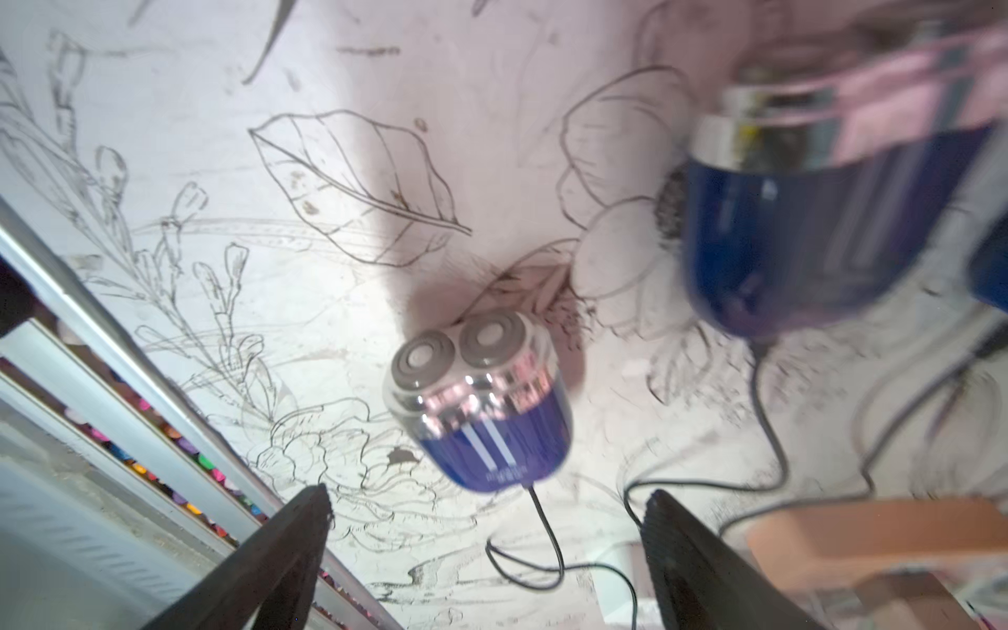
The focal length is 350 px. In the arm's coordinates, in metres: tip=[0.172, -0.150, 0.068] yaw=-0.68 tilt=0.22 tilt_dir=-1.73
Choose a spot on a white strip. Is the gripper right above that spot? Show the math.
White strip: at (470, 434)
Going straight down, the gripper lands at: (480, 436)
Gap right in the image ~ -0.003 m
Gap up in the image ~ 0.002 m
Image right, in the arm's axes = (cos(yaw), sin(yaw)) = (cos(-0.68), sin(-0.68)) = (0.778, -0.629)
Image up, in the arm's axes = (-sin(yaw), cos(yaw)) = (0.629, 0.778)
Move = gap right * image right + gap up * image up = -0.003 * (0.778, -0.629) + 0.002 * (0.629, 0.778) = (-0.001, 0.003) m
New position = tip + move = (0.172, -0.150) + (-0.001, 0.003) = (0.171, -0.147) m
Length of the move = sqrt((-0.001)**2 + 0.003**2) = 0.003 m
Lined up (within 0.02 m)? 0.003 < 0.02, so yes
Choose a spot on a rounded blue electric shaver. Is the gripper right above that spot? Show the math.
Rounded blue electric shaver: at (835, 151)
Going straight down, the gripper lands at: (480, 436)
Gap right in the image ~ 0.068 m
Gap up in the image ~ 0.080 m
Image right, in the arm's axes = (cos(yaw), sin(yaw)) = (cos(-0.68), sin(-0.68)) = (0.778, -0.629)
Image up, in the arm's axes = (-sin(yaw), cos(yaw)) = (0.629, 0.778)
Move = gap right * image right + gap up * image up = 0.068 * (0.778, -0.629) + 0.080 * (0.629, 0.778) = (0.103, 0.019) m
New position = tip + move = (0.172, -0.150) + (0.103, 0.019) = (0.275, -0.131) m
Length of the move = sqrt(0.103**2 + 0.019**2) = 0.105 m
Lined up (within 0.02 m)? 0.105 >= 0.02, so no
